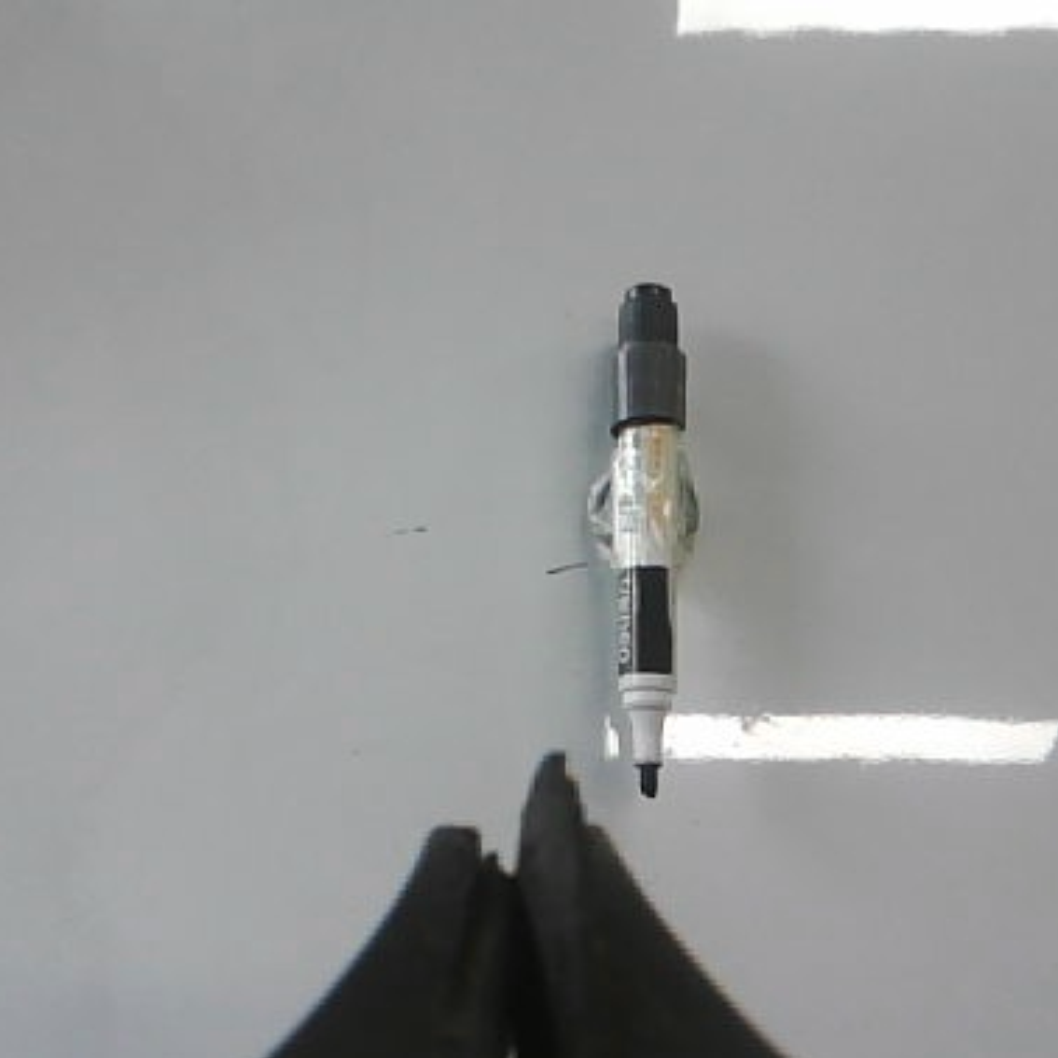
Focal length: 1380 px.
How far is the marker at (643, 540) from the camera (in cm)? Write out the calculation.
Real size ~ 13.3 cm
Edges: (643, 284), (643, 796)
Size in the image = 796 - 284 = 512 px
Distance = focal length * real size / size in the image = 1380 * 13.3 / 512 = 35.8 cm
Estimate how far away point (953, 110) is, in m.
0.399
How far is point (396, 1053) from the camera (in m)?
0.076
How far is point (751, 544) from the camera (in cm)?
37.7
